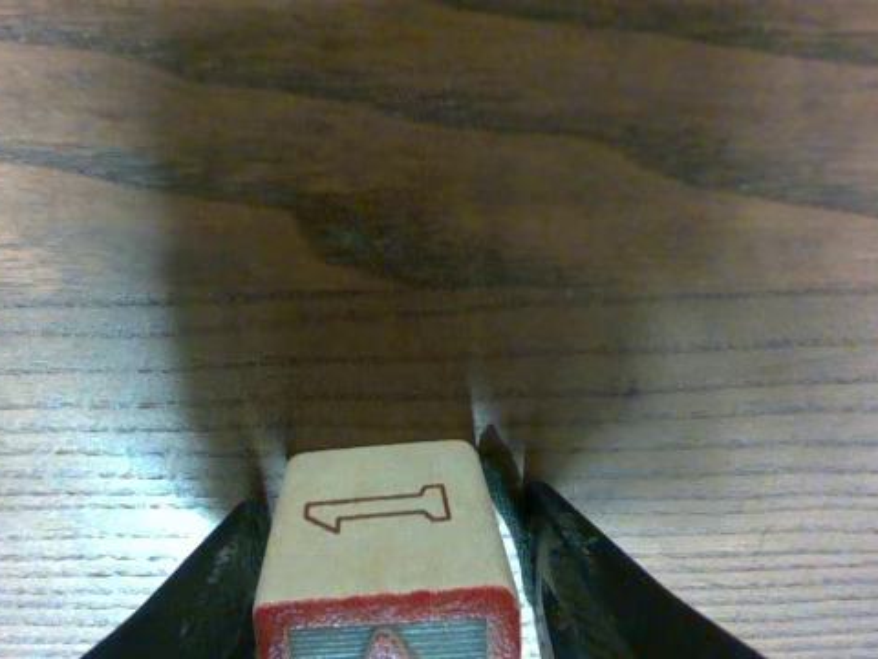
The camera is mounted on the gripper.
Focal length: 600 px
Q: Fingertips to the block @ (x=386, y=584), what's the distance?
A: 1.1 inches
